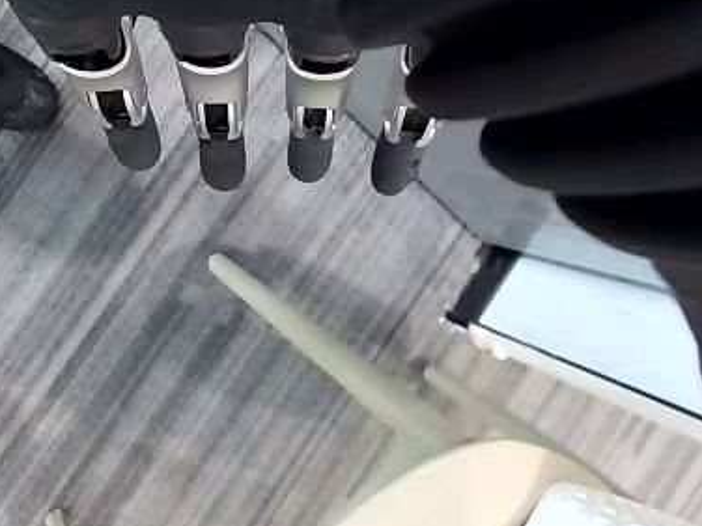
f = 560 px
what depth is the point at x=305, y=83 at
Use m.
Approximately 0.128 meters
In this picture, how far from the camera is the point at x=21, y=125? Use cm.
Approximately 53.2 centimeters
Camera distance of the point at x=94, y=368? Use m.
Approximately 0.641 meters
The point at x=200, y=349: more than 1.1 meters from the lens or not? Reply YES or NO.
NO
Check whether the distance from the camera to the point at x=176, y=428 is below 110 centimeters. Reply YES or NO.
YES
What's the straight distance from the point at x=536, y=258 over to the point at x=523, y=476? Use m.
Approximately 0.514 meters
